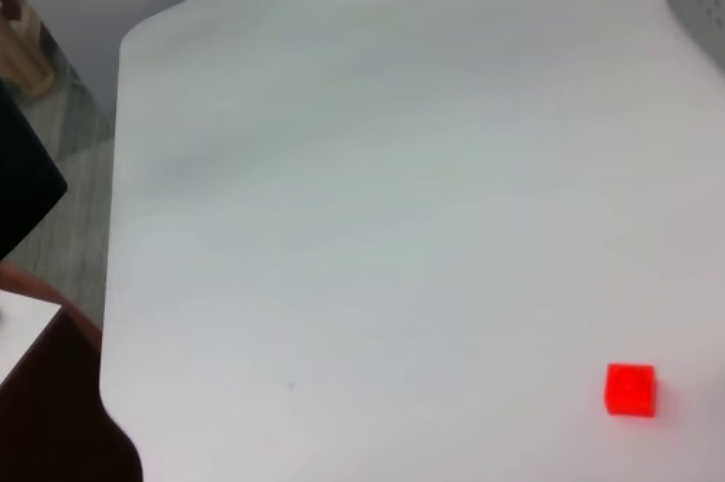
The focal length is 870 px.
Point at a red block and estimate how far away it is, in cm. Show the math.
Position in the image: (629, 383)
Opposite edges: (628, 415), (633, 365)
Span in pixels = √((633 - 628)² + (415 - 365)²) = 50 px
Physical span ≈ 1.7 cm
Distance from the camera = focal length × physical span / span in pixels = 870 × 1.7 / 50 = 29.6 cm
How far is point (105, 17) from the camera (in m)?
0.759
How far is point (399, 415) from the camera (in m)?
0.342
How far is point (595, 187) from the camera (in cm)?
38.9
